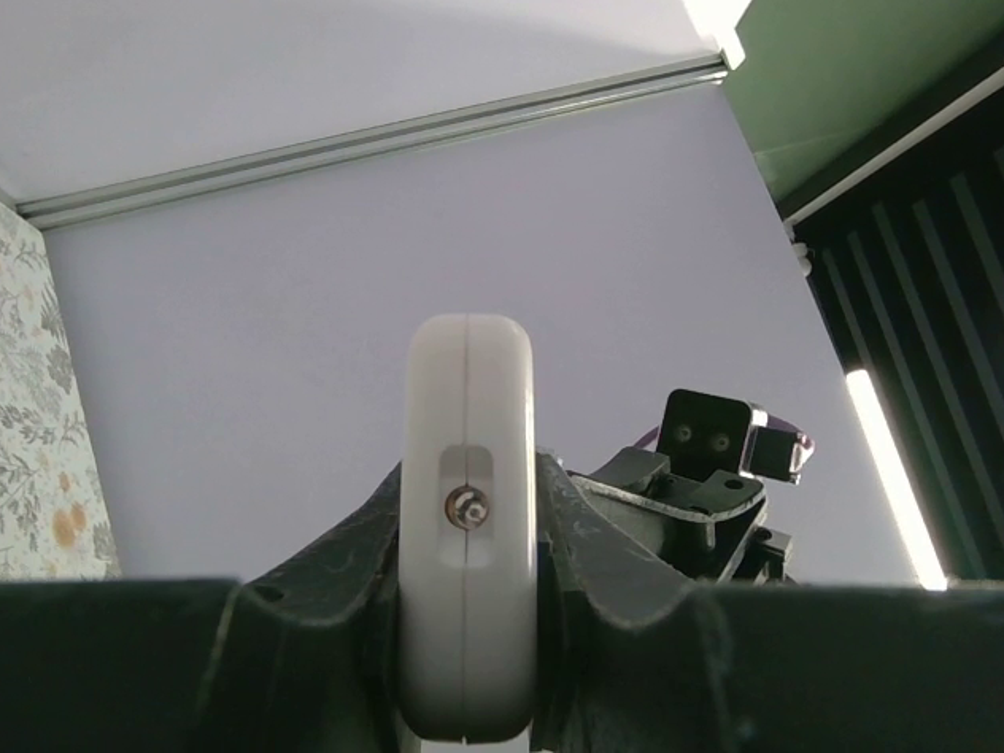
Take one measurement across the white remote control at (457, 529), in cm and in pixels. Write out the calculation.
Physical size ≈ 1.6 cm
Opposite edges: (399, 529), (536, 529)
Apparent size = 536 - 399 = 137 px
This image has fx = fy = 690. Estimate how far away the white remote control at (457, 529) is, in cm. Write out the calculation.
Depth = focal length · physical size / apparent size = 690 · 1.6 / 137 = 8.1 cm
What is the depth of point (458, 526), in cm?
8.0
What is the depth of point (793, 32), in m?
1.40
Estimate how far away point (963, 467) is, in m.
2.27
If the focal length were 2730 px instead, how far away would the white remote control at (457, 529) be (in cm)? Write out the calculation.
Depth = focal length · physical size / apparent size = 2730 · 1.6 / 137 = 31.9 cm
